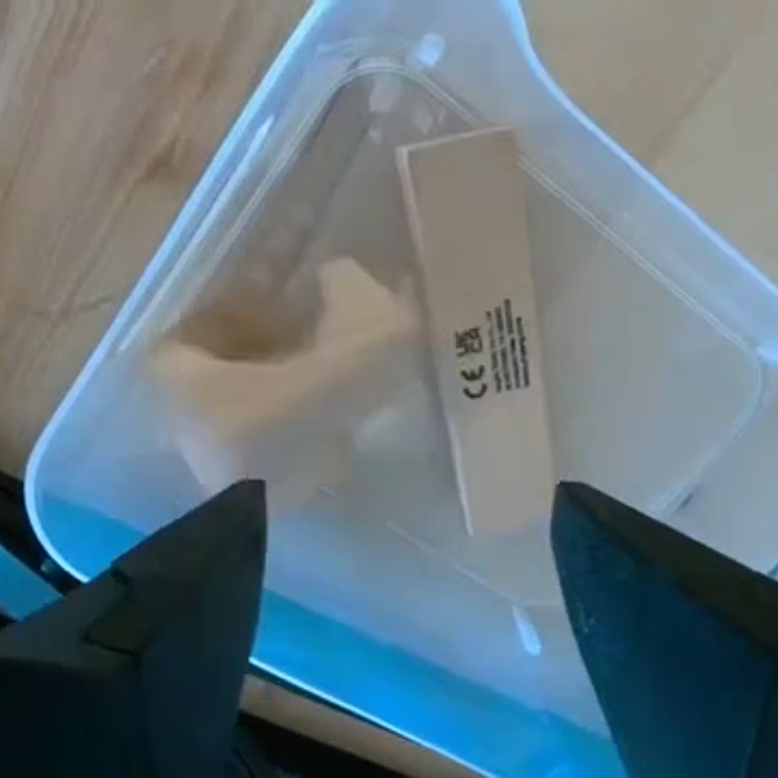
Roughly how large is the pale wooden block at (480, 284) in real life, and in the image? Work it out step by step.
Physical size ≈ 12.1 cm
Edges: (455, 136), (523, 527)
Size in pixels = √((523 - 455)² + (527 - 136)²) = 397 px
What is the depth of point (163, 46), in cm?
18.1
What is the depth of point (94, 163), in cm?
19.1
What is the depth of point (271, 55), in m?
0.184
